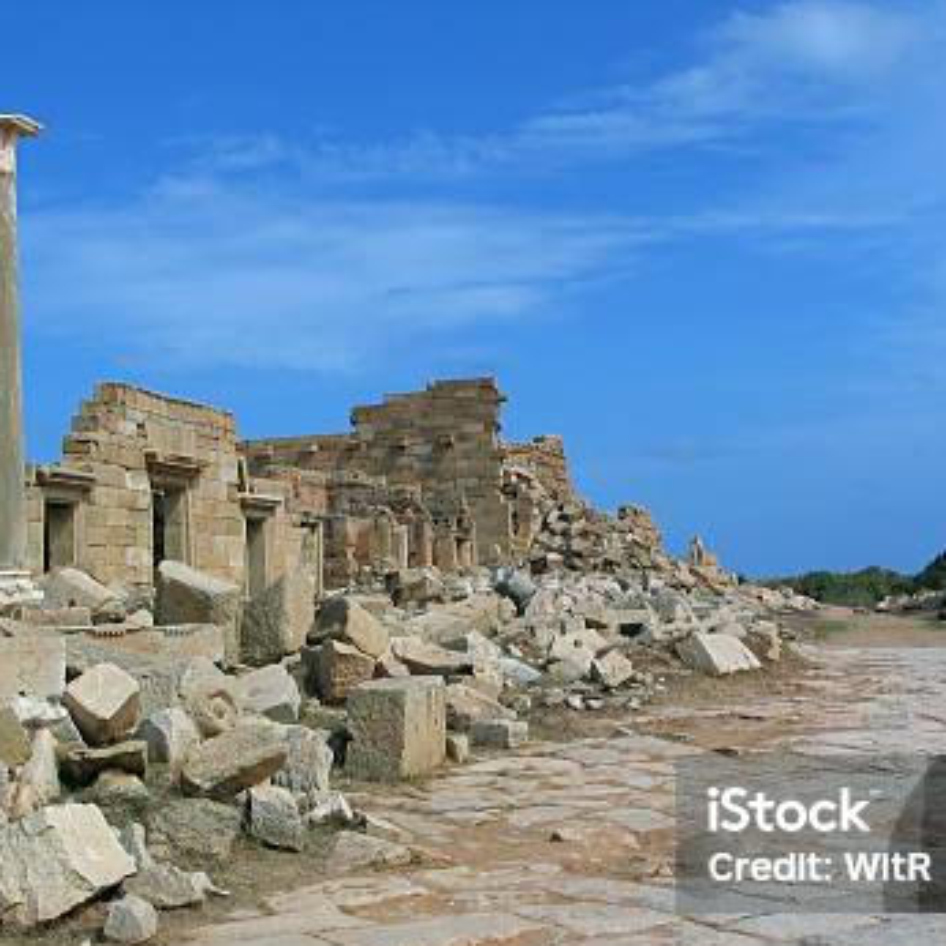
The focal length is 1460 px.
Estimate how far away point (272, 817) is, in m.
6.934
